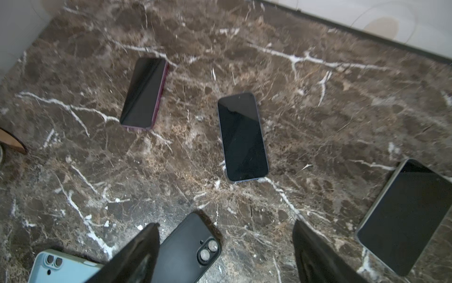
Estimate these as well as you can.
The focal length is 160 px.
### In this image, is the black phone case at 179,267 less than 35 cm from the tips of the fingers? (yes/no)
Yes

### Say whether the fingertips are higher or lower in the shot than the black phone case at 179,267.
The fingertips are higher in the shot.

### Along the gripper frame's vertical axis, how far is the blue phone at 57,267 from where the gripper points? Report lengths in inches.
It's 8.5 in down.

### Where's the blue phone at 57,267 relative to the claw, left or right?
Left, no doubt.

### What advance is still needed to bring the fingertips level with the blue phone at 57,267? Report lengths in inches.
3.5 in more.

